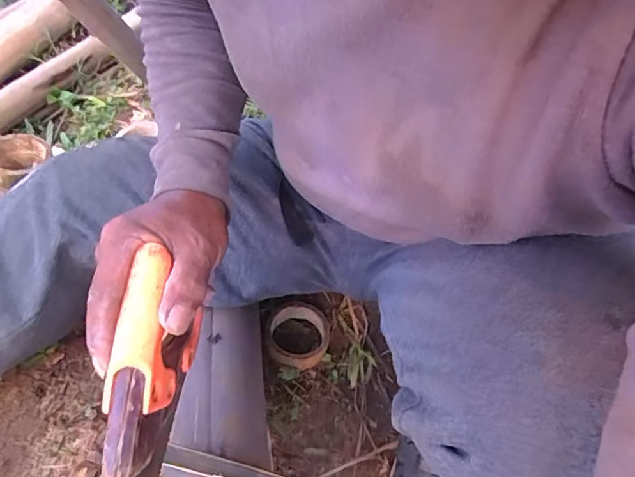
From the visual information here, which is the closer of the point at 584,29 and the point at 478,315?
the point at 584,29

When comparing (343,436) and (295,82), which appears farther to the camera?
(343,436)

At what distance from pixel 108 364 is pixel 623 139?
0.920ft

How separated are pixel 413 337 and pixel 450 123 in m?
0.122

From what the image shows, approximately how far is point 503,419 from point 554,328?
0.134 ft

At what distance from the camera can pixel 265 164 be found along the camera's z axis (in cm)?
50.5

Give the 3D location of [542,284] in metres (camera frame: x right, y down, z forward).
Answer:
(0.101, 0.020, 0.211)

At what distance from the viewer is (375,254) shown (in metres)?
0.437

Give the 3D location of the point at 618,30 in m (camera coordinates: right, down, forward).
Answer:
(0.080, -0.055, 0.127)

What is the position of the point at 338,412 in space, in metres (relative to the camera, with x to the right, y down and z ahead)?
(0.026, 0.213, 0.577)

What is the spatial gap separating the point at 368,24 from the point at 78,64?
2.877ft

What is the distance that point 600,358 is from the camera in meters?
0.171

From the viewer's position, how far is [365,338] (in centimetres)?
63.1

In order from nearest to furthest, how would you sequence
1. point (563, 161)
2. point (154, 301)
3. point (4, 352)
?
point (563, 161) < point (154, 301) < point (4, 352)

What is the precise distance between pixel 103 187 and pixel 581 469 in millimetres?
464

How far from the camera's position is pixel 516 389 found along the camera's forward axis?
0.178 metres

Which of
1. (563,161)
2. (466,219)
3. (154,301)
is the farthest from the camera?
(154,301)

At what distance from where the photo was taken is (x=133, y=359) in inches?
11.23

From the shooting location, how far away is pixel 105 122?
0.849 m

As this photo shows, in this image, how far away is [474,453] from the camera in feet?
0.630

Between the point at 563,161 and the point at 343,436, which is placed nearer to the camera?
the point at 563,161

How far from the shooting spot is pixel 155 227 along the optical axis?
1.032 ft

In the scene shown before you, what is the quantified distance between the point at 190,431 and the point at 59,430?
0.712ft
